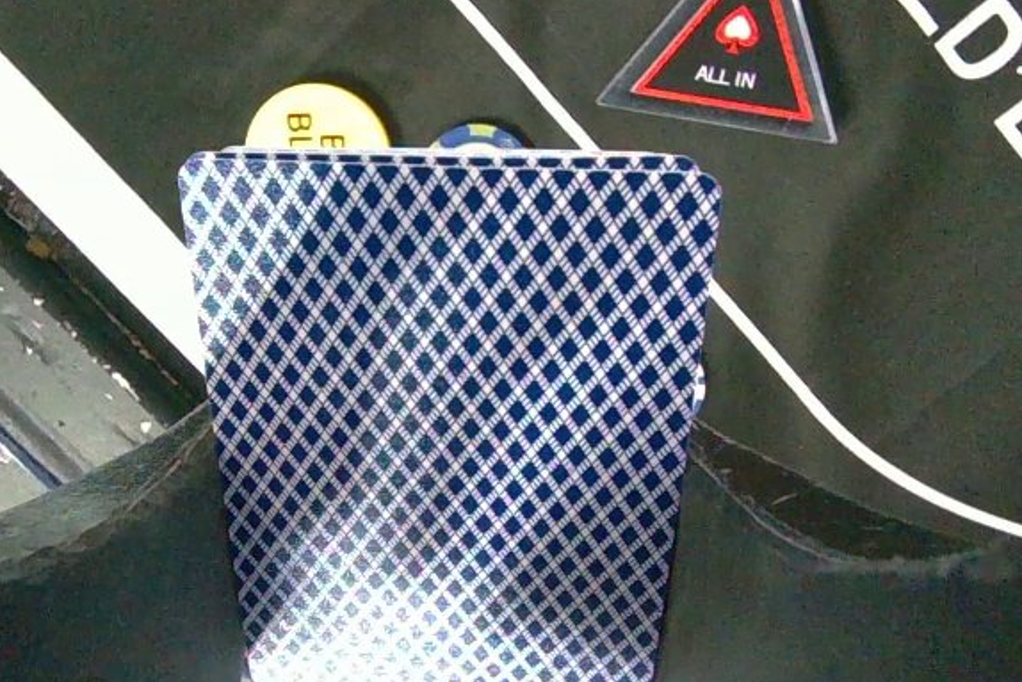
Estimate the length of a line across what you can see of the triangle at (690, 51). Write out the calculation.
Actual size: about 5.4 cm
Edges: (620, 71), (803, 20)
Apparent size = sqrt((803 - 620)^2 + (71 - 20)^2) = 190 px
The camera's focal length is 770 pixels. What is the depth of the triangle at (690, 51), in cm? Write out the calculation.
Distance = focal length * actual size / apparent size = 770 * 5.4 / 190 = 21.9 cm
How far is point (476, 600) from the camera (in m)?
0.109
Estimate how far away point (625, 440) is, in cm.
9.8
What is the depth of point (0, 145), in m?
0.281
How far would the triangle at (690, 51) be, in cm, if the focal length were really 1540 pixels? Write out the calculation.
Distance = focal length * actual size / apparent size = 1540 * 5.4 / 190 = 43.8 cm
